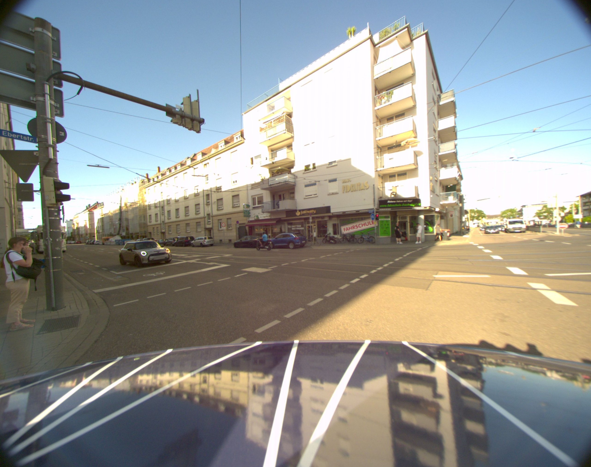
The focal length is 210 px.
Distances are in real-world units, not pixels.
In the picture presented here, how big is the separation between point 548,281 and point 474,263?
2639 mm

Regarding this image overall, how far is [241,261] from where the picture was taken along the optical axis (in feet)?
40.3

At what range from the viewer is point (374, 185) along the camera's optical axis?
18.6 metres

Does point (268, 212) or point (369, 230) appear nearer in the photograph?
point (369, 230)

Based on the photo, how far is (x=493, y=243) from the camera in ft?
52.6

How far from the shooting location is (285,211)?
25.1 meters

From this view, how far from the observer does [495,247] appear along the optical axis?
13.0 meters

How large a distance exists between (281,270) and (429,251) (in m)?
9.37

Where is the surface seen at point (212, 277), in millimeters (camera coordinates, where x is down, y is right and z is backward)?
(1745, -3313, -8433)

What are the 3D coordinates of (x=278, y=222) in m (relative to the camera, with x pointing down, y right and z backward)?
(-1.35, -2.19, -26.47)

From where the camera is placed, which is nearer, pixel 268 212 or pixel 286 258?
pixel 286 258

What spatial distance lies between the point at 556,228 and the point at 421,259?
31318 mm

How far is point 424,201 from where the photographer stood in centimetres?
1864

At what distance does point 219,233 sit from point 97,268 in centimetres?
2106

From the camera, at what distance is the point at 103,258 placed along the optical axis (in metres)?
19.4

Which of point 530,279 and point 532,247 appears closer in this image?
point 530,279

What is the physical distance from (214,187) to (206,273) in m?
28.4

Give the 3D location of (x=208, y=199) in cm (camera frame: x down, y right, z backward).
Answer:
(-580, -1498, -3656)

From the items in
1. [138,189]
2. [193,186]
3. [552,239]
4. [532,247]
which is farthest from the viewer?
[138,189]

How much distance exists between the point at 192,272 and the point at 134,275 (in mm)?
2993

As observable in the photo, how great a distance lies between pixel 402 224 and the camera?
26.4 metres

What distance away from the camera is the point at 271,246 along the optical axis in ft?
59.0

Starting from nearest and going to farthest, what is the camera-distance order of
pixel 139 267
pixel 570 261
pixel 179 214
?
pixel 570 261
pixel 139 267
pixel 179 214
